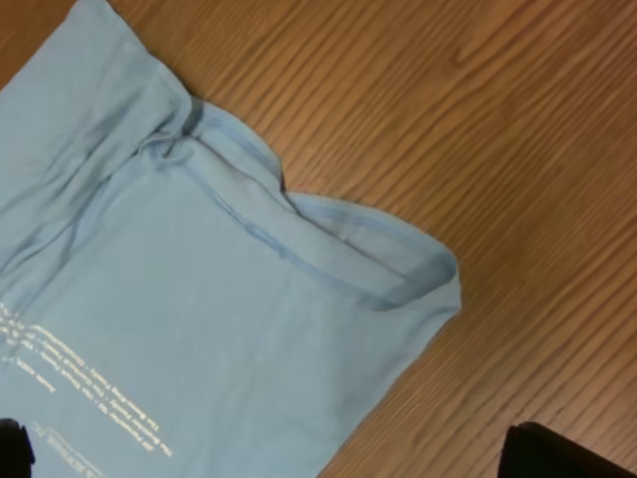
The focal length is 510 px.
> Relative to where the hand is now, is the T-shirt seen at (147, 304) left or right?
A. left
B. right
A
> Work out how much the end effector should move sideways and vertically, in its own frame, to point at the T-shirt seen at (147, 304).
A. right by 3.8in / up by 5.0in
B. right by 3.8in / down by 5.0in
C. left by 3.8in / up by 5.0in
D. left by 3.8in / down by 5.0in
D
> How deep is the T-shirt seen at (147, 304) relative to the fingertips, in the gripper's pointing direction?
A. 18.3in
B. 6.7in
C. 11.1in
C
